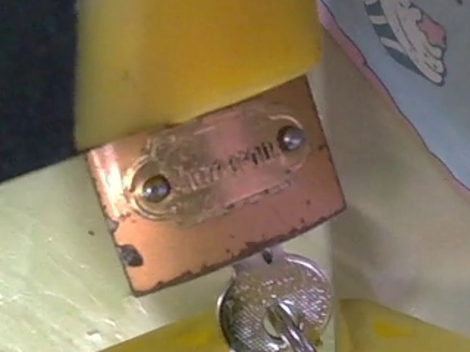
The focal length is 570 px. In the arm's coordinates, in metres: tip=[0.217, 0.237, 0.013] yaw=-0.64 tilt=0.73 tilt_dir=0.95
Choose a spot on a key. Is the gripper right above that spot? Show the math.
Key: pixel (275, 311)
Spot straight below the gripper: (291, 330)
Error right in the picture: about -0.002 m
Error up in the picture: about 0.004 m
Picture right, in the arm's axes = (cos(yaw), sin(yaw)) = (cos(-0.64), sin(-0.64)) = (0.802, -0.597)
Picture up, in the arm's axes = (-sin(yaw), cos(yaw)) = (0.597, 0.802)
Move = error right * picture right + error up * picture up = -0.002 * (0.802, -0.597) + 0.004 * (0.597, 0.802) = (0.001, 0.004) m
Goal = tip + move = (0.217, 0.237) + (0.001, 0.004) = (0.218, 0.241) m
Length of the move = sqrt(0.001^2 + 0.004^2) = 0.004 m
Lined up (within 0.02 m)? 0.004 < 0.02, so yes
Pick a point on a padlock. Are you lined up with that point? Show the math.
Padlock: pixel (218, 187)
Spot straight below the gripper: (291, 330)
Error right in the picture: about -0.008 m
Error up in the picture: about 0.019 m
Picture right, in the arm's axes = (cos(yaw), sin(yaw)) = (cos(-0.64), sin(-0.64)) = (0.802, -0.597)
Picture up, in the arm's axes = (-sin(yaw), cos(yaw)) = (0.597, 0.802)
Move = error right * picture right + error up * picture up = -0.008 * (0.802, -0.597) + 0.019 * (0.597, 0.802) = (0.005, 0.020) m
Goal = tip + move = (0.217, 0.237) + (0.005, 0.020) = (0.222, 0.257) m
Length of the move = sqrt(0.005^2 + 0.020^2) = 0.021 m
Lined up (within 0.02 m)? 0.021 >= 0.02, so no
